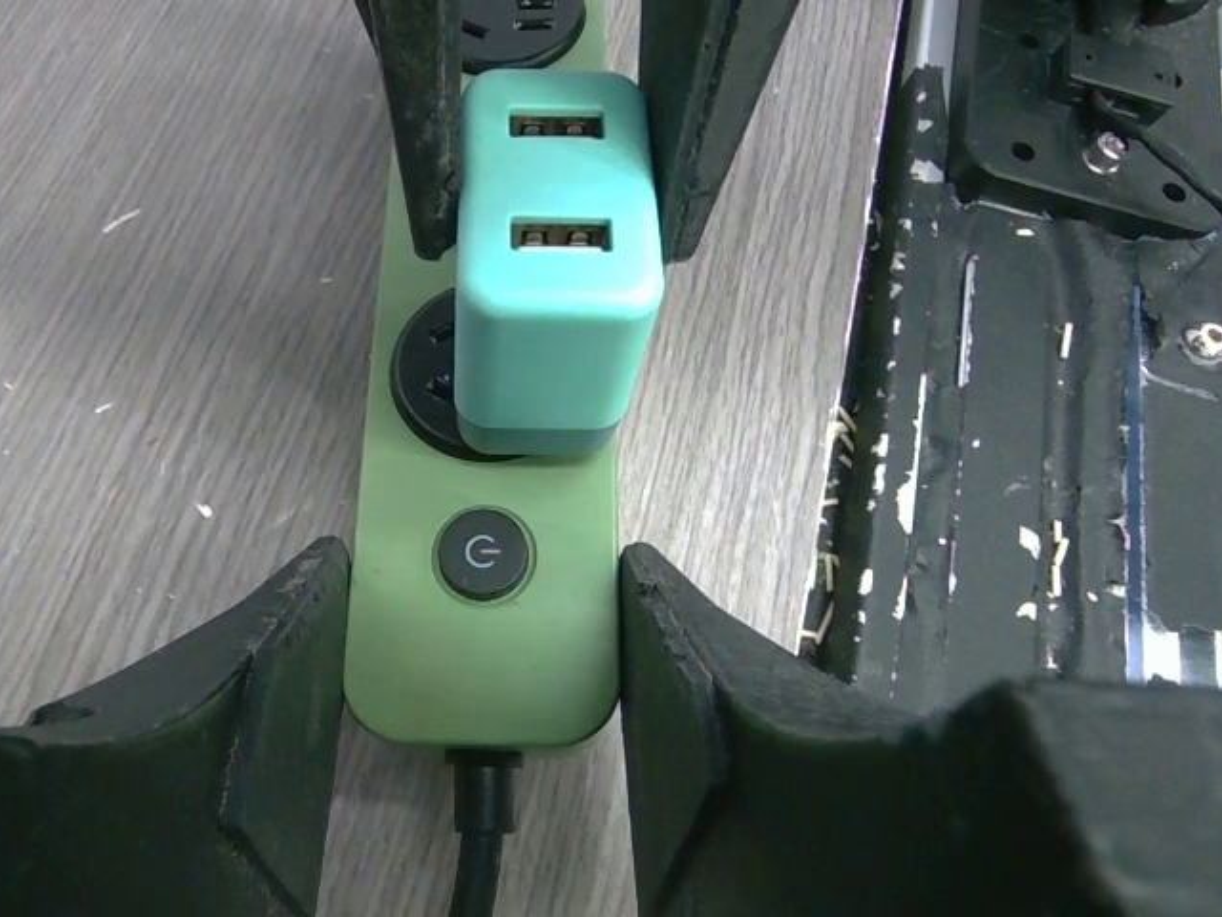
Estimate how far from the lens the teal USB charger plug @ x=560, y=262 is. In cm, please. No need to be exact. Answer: about 10 cm
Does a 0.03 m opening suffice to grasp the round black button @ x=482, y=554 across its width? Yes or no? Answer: yes
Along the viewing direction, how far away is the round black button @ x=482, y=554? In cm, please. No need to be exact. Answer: about 14 cm
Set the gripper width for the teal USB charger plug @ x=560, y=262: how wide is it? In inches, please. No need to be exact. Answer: about 1 in
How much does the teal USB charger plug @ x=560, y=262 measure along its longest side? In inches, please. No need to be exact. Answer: about 2 in
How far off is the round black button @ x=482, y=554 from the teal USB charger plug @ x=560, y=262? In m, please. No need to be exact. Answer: about 0.05 m
